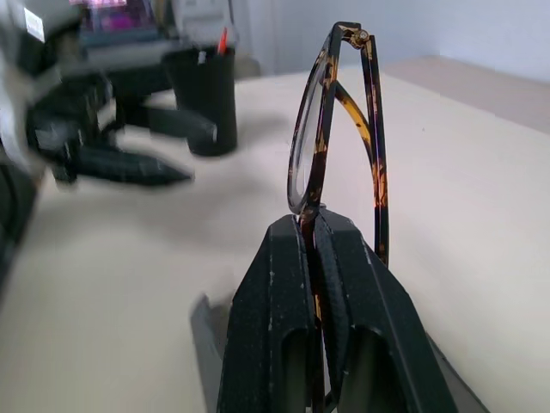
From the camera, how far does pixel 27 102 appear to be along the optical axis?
0.194 m

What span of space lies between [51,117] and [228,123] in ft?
0.772

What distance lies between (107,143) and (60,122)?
27 mm

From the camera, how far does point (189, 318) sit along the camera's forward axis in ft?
0.715

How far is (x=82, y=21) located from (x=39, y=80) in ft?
0.141

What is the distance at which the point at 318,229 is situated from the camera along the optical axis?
0.083 meters

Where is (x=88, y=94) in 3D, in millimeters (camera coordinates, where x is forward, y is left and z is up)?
(203, 110, 67)

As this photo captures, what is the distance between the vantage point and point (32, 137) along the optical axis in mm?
194

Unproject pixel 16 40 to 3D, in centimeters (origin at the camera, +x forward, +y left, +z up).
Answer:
(18.6, 14.0, 9.0)

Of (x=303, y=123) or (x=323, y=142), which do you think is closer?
(x=323, y=142)

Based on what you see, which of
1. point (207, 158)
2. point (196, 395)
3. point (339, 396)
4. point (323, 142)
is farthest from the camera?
point (207, 158)

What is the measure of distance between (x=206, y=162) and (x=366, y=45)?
0.328 m

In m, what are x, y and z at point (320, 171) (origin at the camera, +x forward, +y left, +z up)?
(0.090, -0.013, 0.009)

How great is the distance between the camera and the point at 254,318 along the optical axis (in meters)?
0.061

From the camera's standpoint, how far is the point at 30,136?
19.4 centimetres

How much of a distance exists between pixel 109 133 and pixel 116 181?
1.94 inches

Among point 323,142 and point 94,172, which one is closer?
point 323,142

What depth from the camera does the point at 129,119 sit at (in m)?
0.238

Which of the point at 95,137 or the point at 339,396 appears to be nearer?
the point at 339,396

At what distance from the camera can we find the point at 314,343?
0.197ft

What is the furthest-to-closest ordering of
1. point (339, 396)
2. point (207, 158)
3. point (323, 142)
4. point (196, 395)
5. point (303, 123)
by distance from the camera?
point (207, 158) → point (196, 395) → point (303, 123) → point (323, 142) → point (339, 396)

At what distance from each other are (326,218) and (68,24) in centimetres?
19.1

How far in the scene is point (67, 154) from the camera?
0.192m
